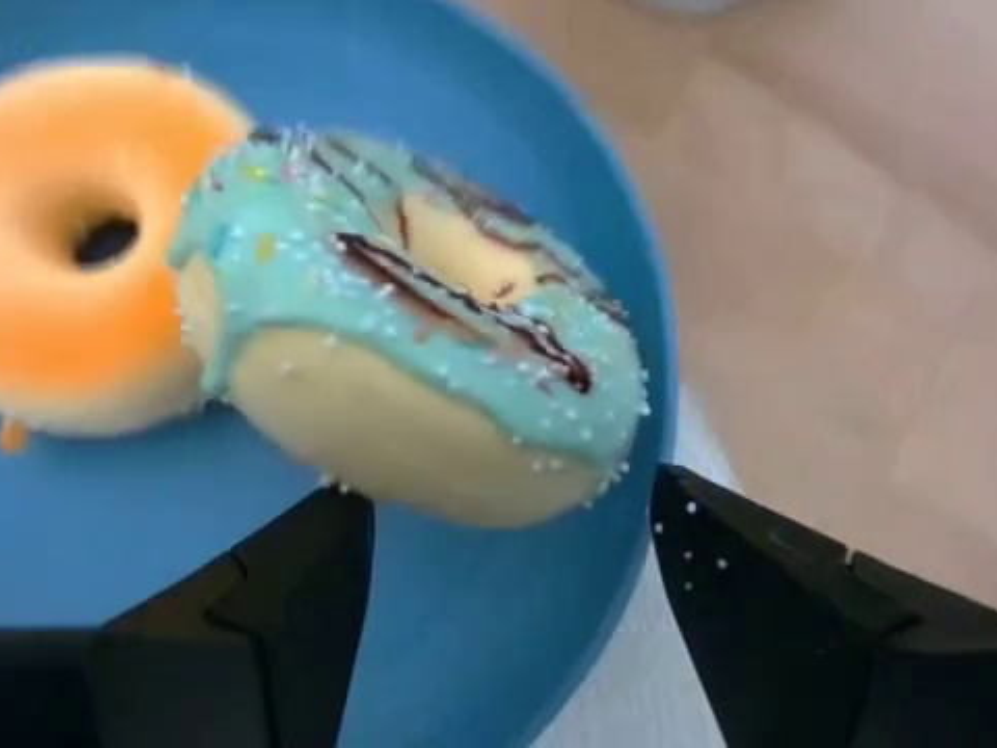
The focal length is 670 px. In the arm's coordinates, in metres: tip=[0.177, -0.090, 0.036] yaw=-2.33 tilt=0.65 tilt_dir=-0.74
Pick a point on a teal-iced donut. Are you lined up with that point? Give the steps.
Teal-iced donut: at (414, 312)
Where the gripper would land if lowered vertically: (515, 493)
Error right in the image ≈ -0.014 m
Error up in the image ≈ 0.017 m
Image right, in the arm's axes = (cos(yaw), sin(yaw)) = (cos(-2.33), sin(-2.33)) = (-0.688, -0.725)
Image up, in the arm's axes = (-sin(yaw), cos(yaw)) = (0.725, -0.688)
Move = error right × image right + error up × image up = -0.014 × (-0.688, -0.725) + 0.017 × (0.725, -0.688) = (0.022, -0.002) m
Target = tip + move = (0.177, -0.090) + (0.022, -0.002) = (0.199, -0.092) m
Length of the move = √(0.022² + (-0.002)²) = 0.022 m
Lined up (within 0.02 m)? 0.022 ≥ 0.02, so no
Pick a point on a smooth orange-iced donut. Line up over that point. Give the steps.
Smooth orange-iced donut: at (44, 237)
Where the gripper would land if lowered vertically: (515, 493)
Error right in the image ≈ -0.087 m
Error up in the image ≈ 0.048 m
Image right, in the arm's axes = (cos(yaw), sin(yaw)) = (cos(-2.33), sin(-2.33)) = (-0.688, -0.725)
Image up, in the arm's axes = (-sin(yaw), cos(yaw)) = (0.725, -0.688)
Move = error right × image right + error up × image up = -0.087 × (-0.688, -0.725) + 0.048 × (0.725, -0.688) = (0.095, 0.030) m
Target = tip + move = (0.177, -0.090) + (0.095, 0.030) = (0.272, -0.060) m
Length of the move = √(0.095² + 0.030²) = 0.100 m
Lined up before moving (within 0.02 m)? 0.100 ≥ 0.02, so no
